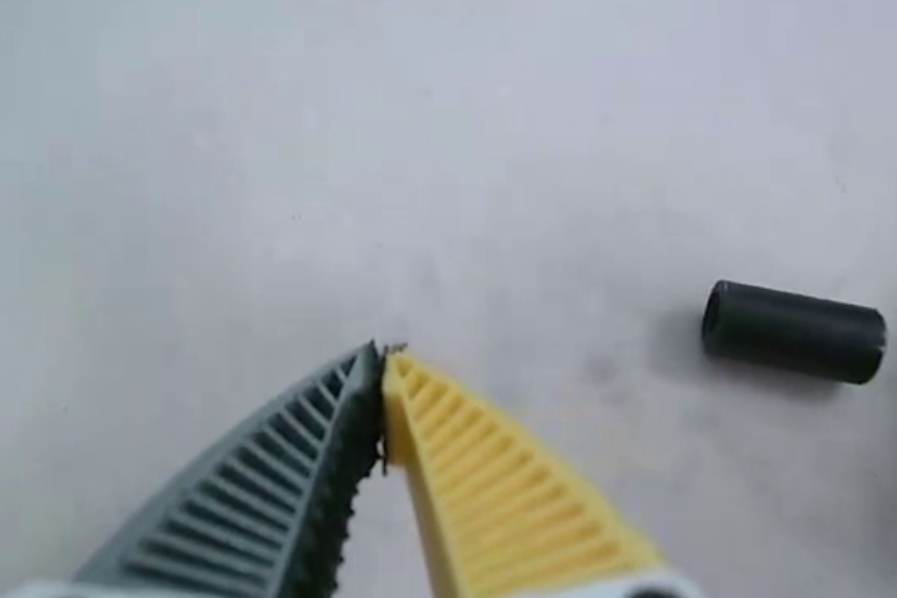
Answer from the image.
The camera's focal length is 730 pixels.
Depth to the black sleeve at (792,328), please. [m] 0.160
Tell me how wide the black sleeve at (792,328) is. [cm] 1.7
